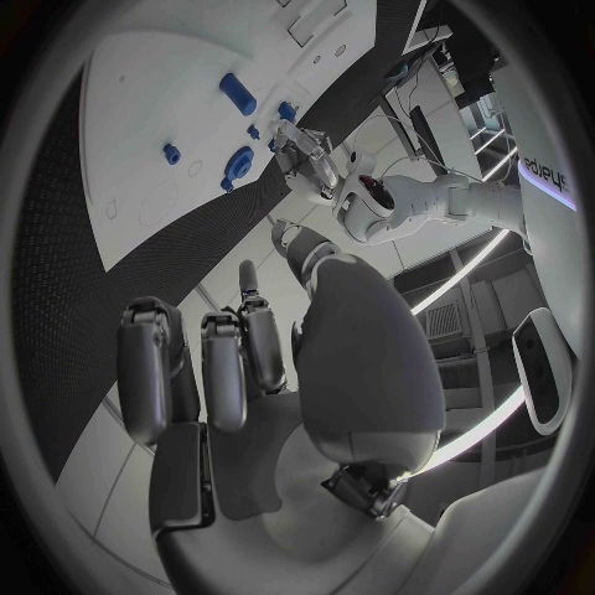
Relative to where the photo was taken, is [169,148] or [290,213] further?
[290,213]

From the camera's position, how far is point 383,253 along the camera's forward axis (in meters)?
1.494

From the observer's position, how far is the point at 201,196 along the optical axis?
258 millimetres

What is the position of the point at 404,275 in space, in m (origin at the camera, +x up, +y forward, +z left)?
(0.315, 2.665, -2.048)

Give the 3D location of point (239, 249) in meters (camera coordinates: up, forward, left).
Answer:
(0.312, 1.320, 0.432)

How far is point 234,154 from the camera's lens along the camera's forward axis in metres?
0.237

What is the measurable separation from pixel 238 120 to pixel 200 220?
0.222 metres

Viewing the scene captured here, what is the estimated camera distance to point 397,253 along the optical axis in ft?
4.721

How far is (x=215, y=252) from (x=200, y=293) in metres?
0.679

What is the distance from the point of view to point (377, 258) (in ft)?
5.059

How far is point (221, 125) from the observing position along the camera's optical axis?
156 millimetres

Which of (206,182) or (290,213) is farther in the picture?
(290,213)

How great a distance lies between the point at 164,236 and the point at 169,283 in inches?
9.47

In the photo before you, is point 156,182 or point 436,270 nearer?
point 156,182

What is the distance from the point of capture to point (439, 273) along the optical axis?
6.766 ft

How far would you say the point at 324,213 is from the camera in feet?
5.120

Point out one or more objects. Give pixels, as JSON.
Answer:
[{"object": "board", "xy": [138, 101]}]

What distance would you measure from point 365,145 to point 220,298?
1618mm
